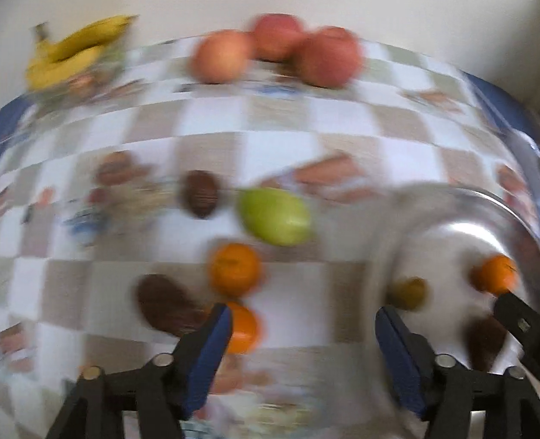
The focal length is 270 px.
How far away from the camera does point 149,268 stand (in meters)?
0.192

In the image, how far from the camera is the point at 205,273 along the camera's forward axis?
19.0cm

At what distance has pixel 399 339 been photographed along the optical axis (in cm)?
7.7

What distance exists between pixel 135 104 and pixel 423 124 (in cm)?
34.3

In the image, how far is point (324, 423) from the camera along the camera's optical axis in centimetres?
14.0

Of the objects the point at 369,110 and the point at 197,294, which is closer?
the point at 197,294

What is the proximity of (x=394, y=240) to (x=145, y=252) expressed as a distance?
18.9 centimetres

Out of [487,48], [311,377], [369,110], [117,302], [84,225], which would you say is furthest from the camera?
[487,48]

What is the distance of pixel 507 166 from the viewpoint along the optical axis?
9.09 inches

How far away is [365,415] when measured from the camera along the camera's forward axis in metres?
0.141

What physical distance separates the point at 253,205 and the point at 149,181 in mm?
112

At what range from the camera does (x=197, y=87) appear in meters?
0.285

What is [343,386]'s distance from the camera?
0.152m

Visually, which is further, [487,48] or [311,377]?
[487,48]

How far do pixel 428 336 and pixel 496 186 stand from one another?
199 mm

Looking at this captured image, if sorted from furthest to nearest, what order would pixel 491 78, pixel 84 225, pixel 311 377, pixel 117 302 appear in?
pixel 491 78, pixel 84 225, pixel 117 302, pixel 311 377

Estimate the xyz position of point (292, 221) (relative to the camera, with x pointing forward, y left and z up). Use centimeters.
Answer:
(17.4, -1.5, -0.1)

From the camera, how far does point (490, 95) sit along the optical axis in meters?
0.331

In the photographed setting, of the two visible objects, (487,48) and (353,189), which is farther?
(487,48)

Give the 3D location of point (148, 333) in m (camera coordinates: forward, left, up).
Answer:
(0.169, 0.093, -0.082)

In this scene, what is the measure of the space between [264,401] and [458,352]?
0.161 meters

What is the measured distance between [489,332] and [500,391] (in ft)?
0.479

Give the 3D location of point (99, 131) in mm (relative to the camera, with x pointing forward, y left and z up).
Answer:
(257, 207, 108)
